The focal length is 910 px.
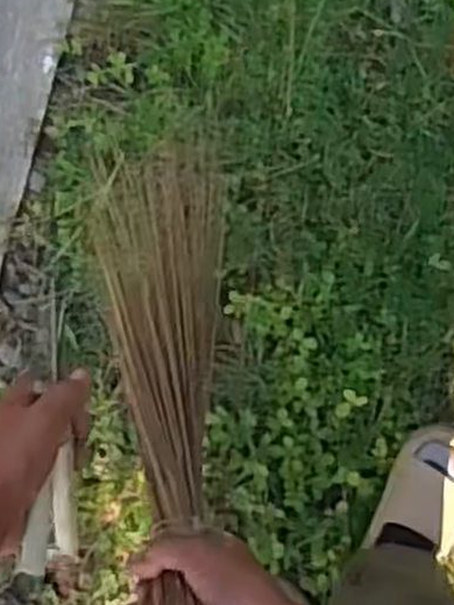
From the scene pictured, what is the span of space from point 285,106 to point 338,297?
26.3 cm

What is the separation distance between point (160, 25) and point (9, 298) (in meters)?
0.420

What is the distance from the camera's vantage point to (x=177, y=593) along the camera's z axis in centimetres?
54.1

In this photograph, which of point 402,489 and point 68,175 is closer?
point 402,489

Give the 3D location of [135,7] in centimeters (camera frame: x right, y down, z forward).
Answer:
(-12.2, -39.4, 121.3)

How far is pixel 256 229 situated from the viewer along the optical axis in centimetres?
119.4

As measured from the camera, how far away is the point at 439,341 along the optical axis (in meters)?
1.162

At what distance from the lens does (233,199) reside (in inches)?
47.06

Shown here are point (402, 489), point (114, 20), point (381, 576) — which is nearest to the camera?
point (381, 576)

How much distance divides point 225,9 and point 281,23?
0.077 meters

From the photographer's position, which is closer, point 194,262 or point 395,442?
point 194,262

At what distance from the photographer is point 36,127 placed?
48.47 inches

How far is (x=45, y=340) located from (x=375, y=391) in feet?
1.462

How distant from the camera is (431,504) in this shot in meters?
1.089

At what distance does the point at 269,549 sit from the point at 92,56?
695 mm

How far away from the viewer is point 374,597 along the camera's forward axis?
81.7 cm

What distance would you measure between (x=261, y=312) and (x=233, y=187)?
0.554ft

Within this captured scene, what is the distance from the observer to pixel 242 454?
3.923 ft

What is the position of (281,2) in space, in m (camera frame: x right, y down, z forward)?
(0.072, -0.399, 1.196)

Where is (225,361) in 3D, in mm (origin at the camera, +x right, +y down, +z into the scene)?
(-2, 79, 1220)

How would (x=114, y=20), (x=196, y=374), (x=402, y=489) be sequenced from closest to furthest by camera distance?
(x=196, y=374)
(x=402, y=489)
(x=114, y=20)

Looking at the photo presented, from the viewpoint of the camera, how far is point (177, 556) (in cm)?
55.8

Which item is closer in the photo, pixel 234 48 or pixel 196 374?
pixel 196 374
